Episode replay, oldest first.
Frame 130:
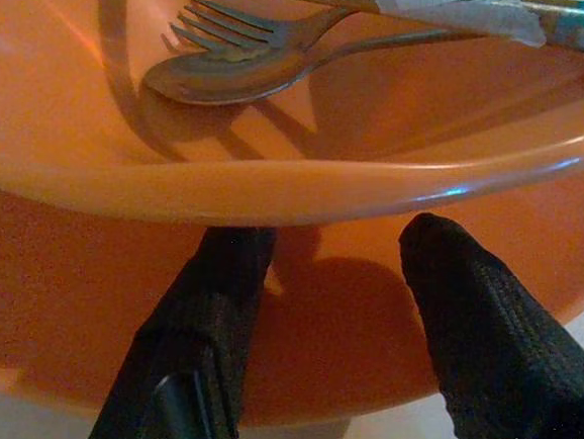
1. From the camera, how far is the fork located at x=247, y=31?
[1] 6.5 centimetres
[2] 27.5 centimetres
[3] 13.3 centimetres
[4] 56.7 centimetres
[3]
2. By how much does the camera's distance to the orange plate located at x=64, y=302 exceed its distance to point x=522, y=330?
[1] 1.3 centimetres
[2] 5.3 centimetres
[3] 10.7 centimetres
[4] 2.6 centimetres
[4]
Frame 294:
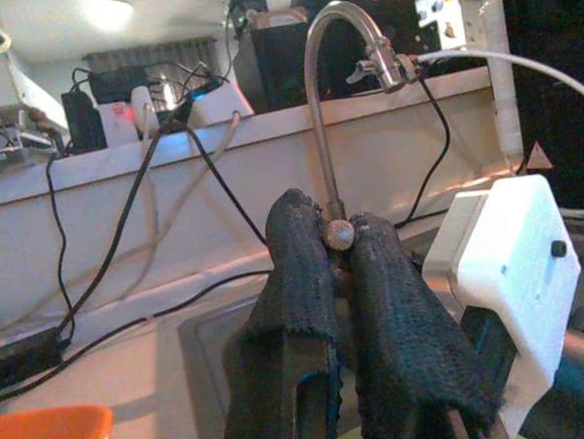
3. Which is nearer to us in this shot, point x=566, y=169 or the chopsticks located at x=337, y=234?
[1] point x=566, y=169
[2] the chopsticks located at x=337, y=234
[2]
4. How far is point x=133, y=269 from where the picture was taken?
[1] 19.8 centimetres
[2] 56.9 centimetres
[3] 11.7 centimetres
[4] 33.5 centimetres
[2]
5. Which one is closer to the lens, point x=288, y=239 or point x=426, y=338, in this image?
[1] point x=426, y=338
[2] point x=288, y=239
[1]
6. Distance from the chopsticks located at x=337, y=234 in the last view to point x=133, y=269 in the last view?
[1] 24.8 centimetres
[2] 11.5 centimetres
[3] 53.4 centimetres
[3]
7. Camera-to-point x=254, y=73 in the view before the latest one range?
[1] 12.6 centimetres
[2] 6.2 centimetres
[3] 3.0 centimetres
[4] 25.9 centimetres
[1]
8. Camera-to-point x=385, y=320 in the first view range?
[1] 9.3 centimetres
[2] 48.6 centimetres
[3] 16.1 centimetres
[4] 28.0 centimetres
[1]
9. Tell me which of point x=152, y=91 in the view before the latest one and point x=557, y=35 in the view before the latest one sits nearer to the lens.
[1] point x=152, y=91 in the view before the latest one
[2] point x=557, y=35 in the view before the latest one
[2]
